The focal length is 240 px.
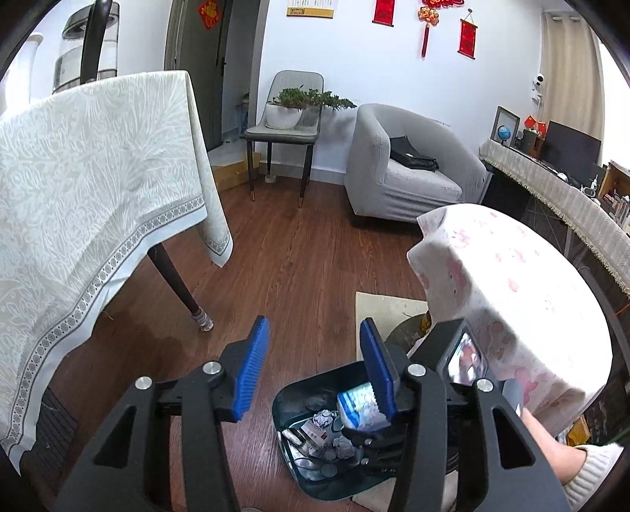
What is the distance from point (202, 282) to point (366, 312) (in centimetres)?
63.5

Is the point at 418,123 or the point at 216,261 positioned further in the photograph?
the point at 418,123

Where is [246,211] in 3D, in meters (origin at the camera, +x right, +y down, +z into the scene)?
(-0.372, -0.277, 1.310)

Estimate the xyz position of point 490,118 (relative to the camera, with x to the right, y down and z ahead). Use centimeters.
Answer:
(133.6, -107.2, 121.0)

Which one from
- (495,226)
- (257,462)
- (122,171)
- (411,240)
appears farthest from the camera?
(411,240)

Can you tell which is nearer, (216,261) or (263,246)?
(216,261)

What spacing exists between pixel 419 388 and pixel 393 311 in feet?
2.834

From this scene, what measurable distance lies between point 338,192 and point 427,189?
0.703 m

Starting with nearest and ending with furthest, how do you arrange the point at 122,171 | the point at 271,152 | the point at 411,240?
the point at 122,171
the point at 411,240
the point at 271,152

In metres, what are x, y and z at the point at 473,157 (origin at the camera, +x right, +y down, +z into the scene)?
(0.882, -0.565, 1.023)

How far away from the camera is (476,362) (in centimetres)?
14.7

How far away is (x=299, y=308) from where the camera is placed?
843mm

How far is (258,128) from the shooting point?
1.217m

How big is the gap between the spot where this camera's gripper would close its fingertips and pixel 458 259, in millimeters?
247

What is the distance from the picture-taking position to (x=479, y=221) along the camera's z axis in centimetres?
39.5

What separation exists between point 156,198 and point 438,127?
63.60 inches

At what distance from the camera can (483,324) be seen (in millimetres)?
224

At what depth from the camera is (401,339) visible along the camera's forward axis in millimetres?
618

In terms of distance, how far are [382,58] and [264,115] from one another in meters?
0.894

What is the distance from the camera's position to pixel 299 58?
3.952ft

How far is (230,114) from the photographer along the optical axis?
90.74 inches

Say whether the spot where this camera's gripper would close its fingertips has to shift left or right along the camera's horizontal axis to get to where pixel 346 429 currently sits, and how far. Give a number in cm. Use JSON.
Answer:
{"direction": "right", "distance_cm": 3.6}

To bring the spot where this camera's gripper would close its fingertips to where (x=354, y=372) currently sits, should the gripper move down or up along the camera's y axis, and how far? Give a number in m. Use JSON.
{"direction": "down", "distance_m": 0.178}

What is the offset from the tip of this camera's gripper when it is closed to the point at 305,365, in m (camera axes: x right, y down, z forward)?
(-0.021, 0.278, 0.546)

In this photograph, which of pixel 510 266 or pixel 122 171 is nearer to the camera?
pixel 122 171

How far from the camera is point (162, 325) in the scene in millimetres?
696

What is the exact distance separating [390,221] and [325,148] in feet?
2.352
